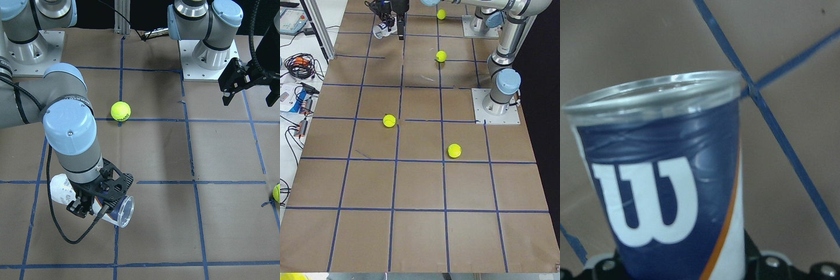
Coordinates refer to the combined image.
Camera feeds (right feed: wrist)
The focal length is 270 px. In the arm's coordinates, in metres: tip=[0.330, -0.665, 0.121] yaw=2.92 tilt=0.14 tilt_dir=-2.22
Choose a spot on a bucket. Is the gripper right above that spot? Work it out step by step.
Bucket: pixel (661, 192)
Going straight down, the gripper lands at: (681, 237)
Offset right in the image ≈ -0.014 m
Offset up in the image ≈ 0.036 m
Image right, in the arm's axes = (cos(yaw), sin(yaw)) = (cos(2.92), sin(2.92)) = (-0.976, 0.220)
Image up, in the arm's axes = (-sin(yaw), cos(yaw)) = (-0.220, -0.976)
Move = offset right × image right + offset up × image up = -0.014 × (-0.976, 0.220) + 0.036 × (-0.220, -0.976) = (0.006, -0.038) m
Target = tip + move = (0.330, -0.665) + (0.006, -0.038) = (0.336, -0.703) m
Distance to move = √(0.006² + (-0.038)²) = 0.038 m
Lined up (within 0.02 m)? 0.038 ≥ 0.02, so no
